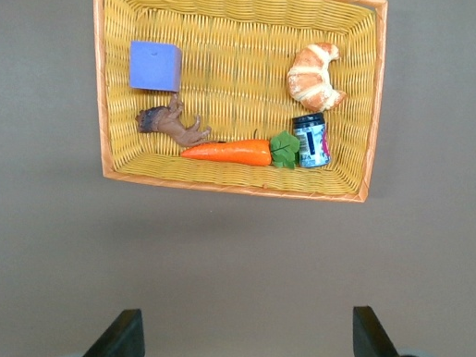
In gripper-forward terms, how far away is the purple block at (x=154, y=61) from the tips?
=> approximately 34.6 cm
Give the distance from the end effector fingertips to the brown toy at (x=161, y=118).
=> approximately 42.9 cm
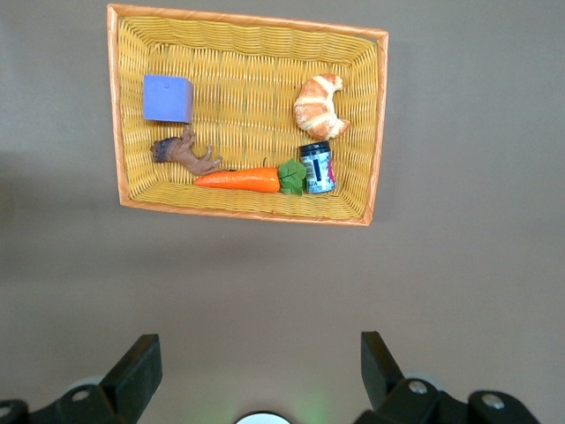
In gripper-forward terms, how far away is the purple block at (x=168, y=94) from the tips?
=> approximately 35.0 cm
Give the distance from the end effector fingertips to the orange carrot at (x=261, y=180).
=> approximately 39.6 cm
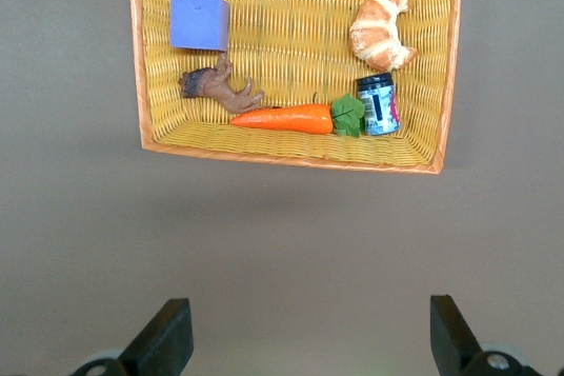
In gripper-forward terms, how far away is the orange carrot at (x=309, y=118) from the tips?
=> approximately 38.8 cm
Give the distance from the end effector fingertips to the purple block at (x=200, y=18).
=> approximately 42.2 cm
